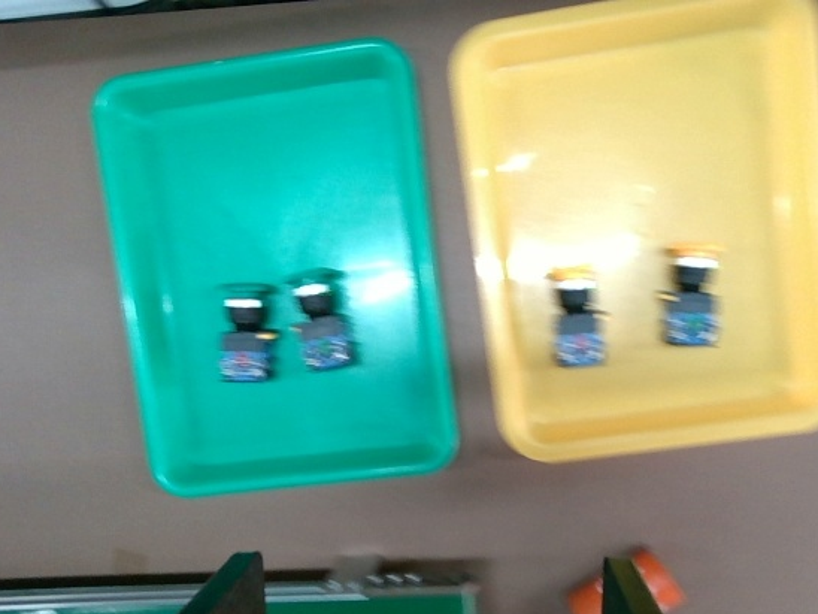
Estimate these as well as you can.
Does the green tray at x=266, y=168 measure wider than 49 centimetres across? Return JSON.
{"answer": false}
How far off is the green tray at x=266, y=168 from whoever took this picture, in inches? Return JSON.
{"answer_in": 18.3}
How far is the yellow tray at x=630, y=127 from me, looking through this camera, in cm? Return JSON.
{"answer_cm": 44.9}
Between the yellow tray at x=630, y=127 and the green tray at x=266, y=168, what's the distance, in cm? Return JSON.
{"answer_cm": 29.2}
